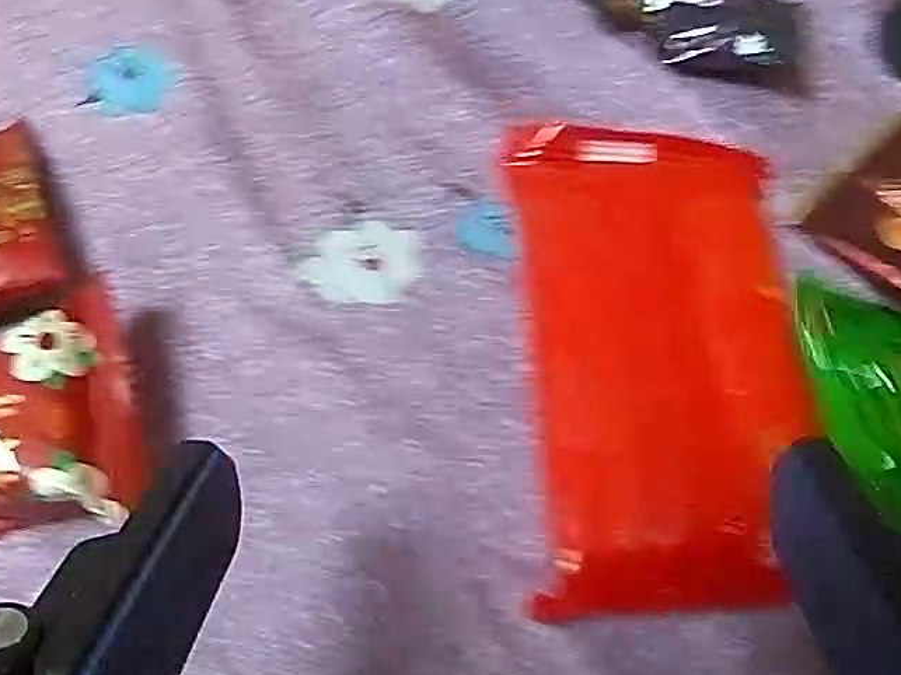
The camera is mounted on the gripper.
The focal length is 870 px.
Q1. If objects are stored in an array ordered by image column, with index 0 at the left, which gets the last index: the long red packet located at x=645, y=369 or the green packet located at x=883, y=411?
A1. the green packet

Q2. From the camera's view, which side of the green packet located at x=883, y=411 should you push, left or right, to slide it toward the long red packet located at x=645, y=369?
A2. right

